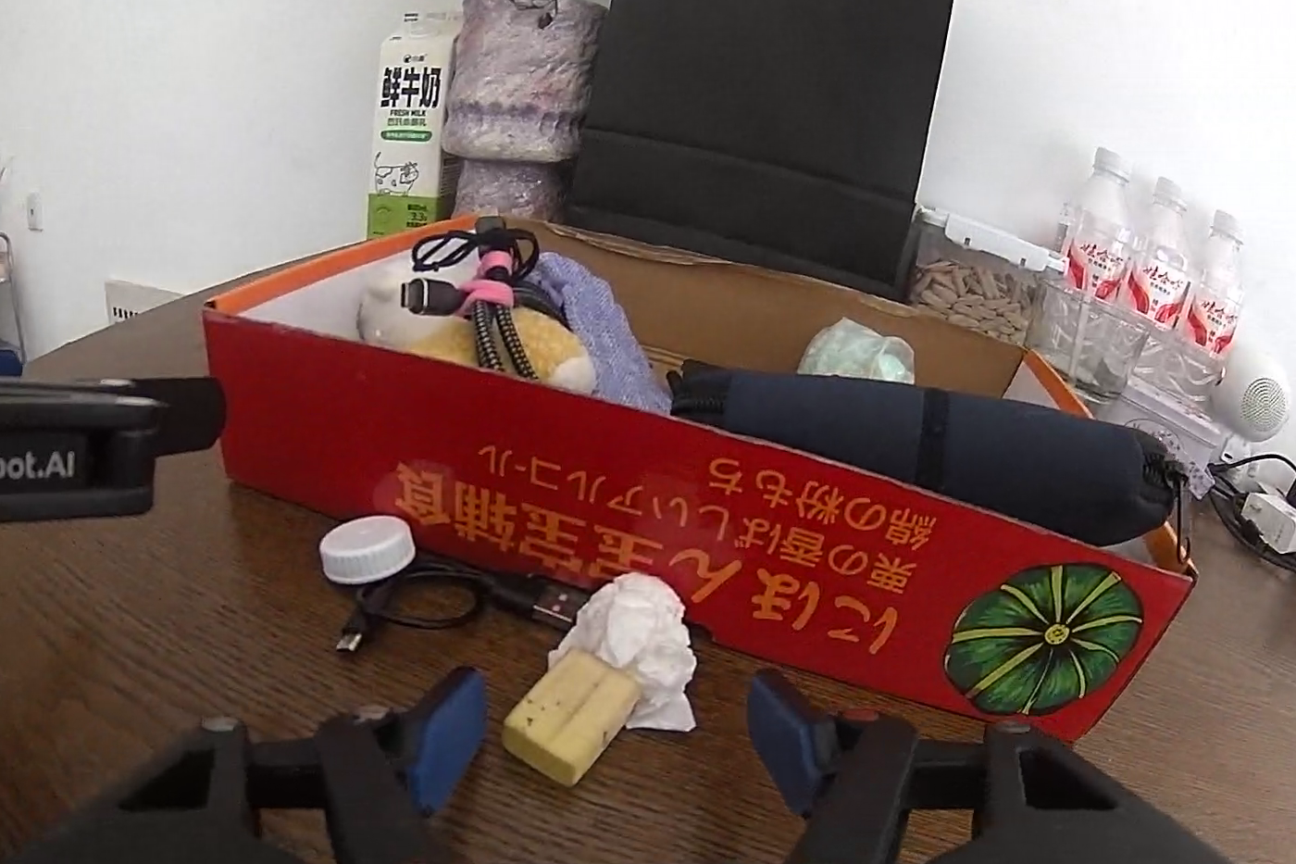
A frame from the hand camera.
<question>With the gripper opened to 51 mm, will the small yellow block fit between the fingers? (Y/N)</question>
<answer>Y.</answer>
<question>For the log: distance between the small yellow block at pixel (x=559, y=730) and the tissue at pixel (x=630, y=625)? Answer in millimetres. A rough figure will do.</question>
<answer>33</answer>
